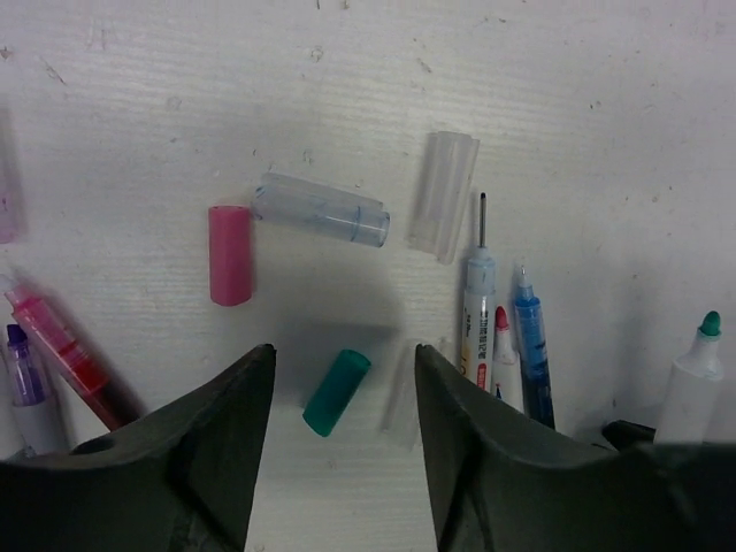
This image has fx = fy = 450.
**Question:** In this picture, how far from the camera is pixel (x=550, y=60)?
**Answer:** 5.8 inches

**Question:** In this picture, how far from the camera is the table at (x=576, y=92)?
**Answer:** 6.0 inches

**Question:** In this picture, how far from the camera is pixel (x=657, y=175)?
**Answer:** 6.5 inches

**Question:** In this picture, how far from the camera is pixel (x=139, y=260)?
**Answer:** 5.6 inches

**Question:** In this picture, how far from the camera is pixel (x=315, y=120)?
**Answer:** 5.5 inches

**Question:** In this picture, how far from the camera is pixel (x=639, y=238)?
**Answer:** 6.7 inches

